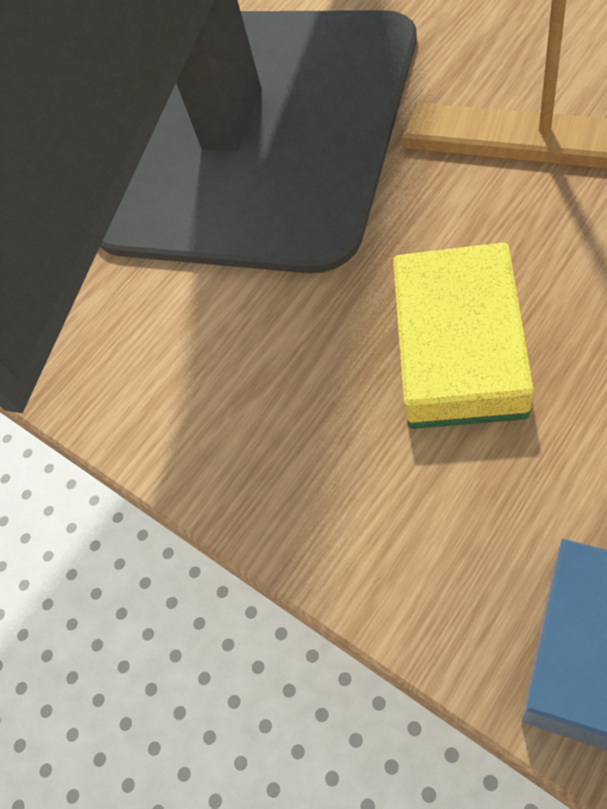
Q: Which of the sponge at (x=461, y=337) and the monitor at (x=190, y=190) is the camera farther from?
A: monitor
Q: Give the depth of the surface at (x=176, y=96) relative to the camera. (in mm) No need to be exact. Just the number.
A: 521
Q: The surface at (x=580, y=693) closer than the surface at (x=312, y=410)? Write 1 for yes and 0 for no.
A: 1
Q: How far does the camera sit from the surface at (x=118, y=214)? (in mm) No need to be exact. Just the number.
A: 476
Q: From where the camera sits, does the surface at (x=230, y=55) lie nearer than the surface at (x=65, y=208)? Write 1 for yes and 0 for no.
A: 0
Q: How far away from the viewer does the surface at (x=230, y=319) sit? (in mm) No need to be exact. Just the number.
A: 434
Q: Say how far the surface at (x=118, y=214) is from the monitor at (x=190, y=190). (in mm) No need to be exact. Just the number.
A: 46
